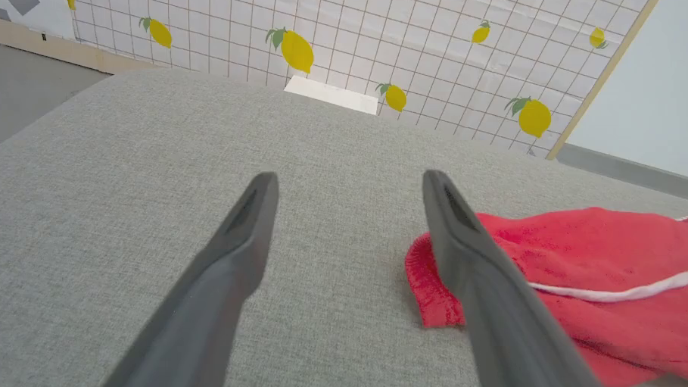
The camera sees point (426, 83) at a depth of 0.793m.
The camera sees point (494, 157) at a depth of 0.364m.
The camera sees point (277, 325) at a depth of 0.191m.
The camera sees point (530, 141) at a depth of 0.843m.
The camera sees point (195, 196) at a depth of 0.242m.
